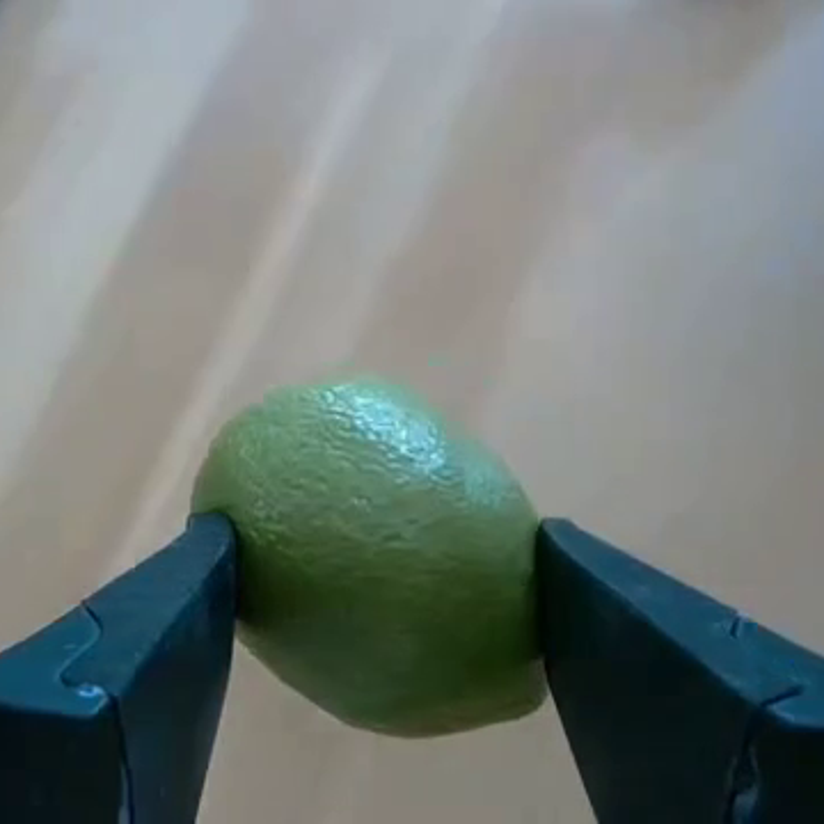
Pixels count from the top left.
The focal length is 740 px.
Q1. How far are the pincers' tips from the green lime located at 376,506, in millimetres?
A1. Looks like 15mm.

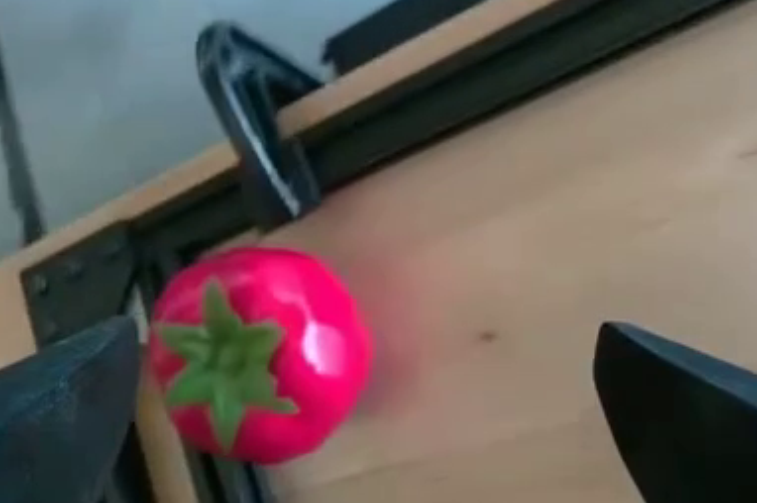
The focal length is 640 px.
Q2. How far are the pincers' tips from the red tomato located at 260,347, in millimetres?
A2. Looks like 72mm.

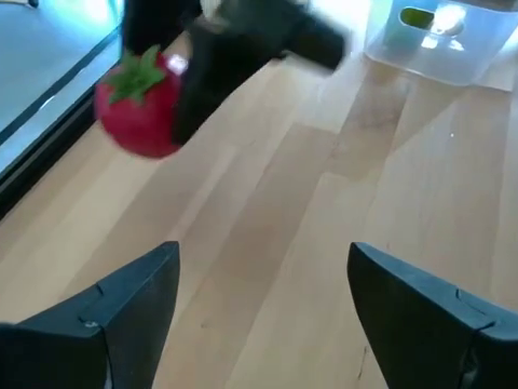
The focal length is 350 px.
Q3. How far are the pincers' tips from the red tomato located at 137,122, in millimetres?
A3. Looks like 135mm.

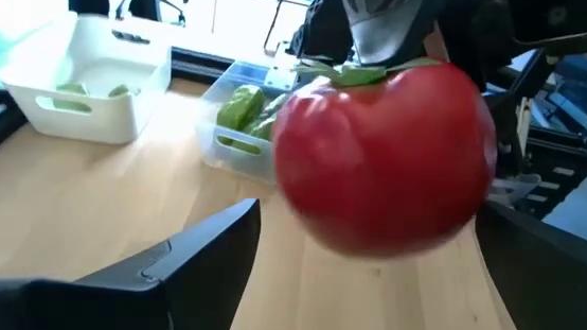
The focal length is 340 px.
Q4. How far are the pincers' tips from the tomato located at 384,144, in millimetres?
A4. Looks like 30mm.

